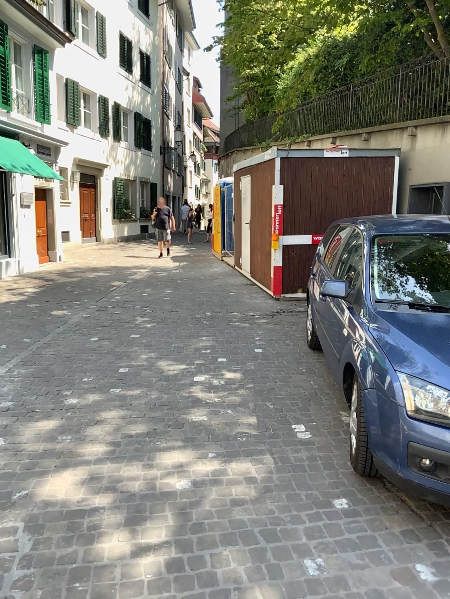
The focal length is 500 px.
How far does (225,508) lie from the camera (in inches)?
102

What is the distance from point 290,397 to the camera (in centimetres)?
409

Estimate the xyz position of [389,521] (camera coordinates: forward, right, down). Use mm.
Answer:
(2469, 807, 1110)

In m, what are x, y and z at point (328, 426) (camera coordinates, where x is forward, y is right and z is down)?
(3.56, 0.73, 0.91)

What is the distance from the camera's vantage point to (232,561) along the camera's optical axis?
2.20 m

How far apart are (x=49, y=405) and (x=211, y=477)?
174cm

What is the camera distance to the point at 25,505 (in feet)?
8.60

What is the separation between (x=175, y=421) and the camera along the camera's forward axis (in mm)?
3658

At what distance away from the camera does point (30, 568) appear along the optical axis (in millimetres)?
2164

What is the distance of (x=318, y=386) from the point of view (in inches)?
171

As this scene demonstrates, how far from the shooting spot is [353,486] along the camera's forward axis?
2.77 metres

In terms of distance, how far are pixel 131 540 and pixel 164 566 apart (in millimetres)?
240

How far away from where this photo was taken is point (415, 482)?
2.35m

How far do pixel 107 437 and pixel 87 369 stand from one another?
159 centimetres

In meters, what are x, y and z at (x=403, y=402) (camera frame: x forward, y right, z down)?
(2.37, 0.84, 0.50)

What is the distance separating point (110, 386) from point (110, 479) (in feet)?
5.33

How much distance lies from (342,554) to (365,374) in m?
0.85
